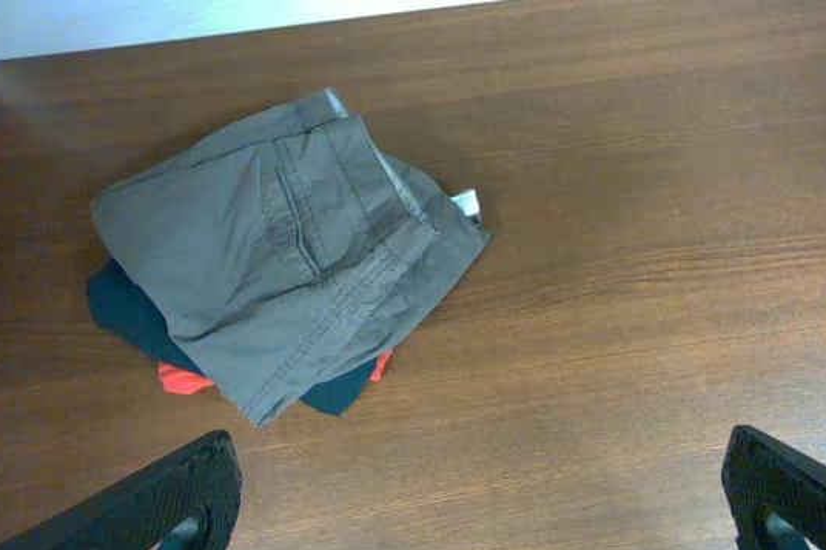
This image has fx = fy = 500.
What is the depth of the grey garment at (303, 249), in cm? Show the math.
Real span ~ 26.5 cm
Edges: (217, 131), (378, 353)
Span in the image = sqrt((378 - 217)**2 + (353 - 131)**2) = 274 px
Depth = focal length * real span / span in the image = 500 * 26.5 / 274 = 48.4 cm
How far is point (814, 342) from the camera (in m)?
0.52
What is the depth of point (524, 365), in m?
0.51
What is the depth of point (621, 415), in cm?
49.7
